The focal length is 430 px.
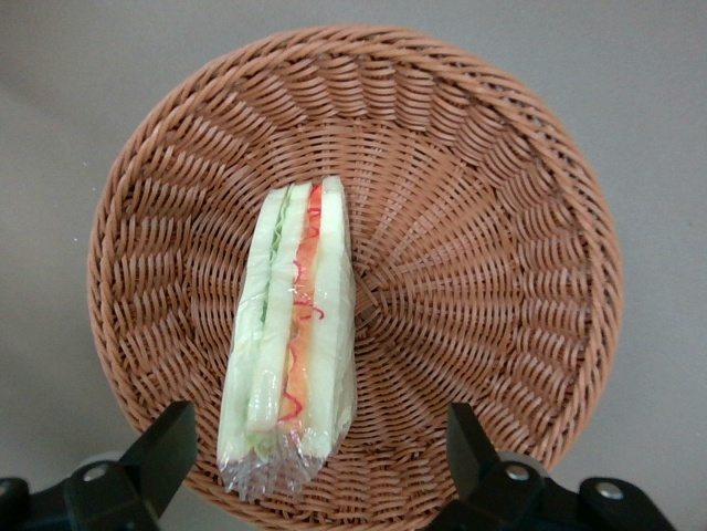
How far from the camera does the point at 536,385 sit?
251 mm

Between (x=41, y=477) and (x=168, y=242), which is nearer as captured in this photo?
(x=168, y=242)

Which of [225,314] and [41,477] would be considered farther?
[41,477]

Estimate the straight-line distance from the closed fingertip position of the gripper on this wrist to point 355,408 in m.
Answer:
0.063

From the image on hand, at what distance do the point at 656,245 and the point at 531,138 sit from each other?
0.422ft

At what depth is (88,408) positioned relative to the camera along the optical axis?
0.322 meters

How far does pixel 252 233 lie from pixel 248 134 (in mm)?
61

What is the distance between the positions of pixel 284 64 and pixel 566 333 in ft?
0.687

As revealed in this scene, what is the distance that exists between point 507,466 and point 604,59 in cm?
25.2

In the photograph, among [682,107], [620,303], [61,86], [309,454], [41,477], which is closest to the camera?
[309,454]

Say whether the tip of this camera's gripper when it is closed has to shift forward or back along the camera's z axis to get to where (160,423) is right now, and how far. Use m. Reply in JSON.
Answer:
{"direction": "back", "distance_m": 0.035}

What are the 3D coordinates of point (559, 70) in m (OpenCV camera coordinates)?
(0.122, -0.120, 0.255)

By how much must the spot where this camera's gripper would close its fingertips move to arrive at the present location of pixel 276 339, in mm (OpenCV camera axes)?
(-23, -22, 27)

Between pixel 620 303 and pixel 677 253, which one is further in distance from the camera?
pixel 677 253

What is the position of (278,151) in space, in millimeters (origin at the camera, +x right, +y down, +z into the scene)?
(-48, -74, 265)

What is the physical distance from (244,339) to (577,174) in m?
0.178

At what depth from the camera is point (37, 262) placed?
305mm

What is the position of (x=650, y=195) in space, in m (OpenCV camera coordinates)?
(0.182, -0.047, 0.263)

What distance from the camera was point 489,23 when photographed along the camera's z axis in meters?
0.254

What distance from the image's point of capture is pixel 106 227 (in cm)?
23.7

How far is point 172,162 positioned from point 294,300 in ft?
0.377

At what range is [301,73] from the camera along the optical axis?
0.224 metres

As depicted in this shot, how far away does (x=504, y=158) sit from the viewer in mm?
233

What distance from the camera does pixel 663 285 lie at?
27.2cm

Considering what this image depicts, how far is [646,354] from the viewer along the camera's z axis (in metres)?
0.281

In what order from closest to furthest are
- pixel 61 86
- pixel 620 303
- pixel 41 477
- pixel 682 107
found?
pixel 620 303
pixel 682 107
pixel 61 86
pixel 41 477

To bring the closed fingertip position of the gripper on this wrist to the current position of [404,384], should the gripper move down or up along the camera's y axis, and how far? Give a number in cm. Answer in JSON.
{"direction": "down", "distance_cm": 2.2}
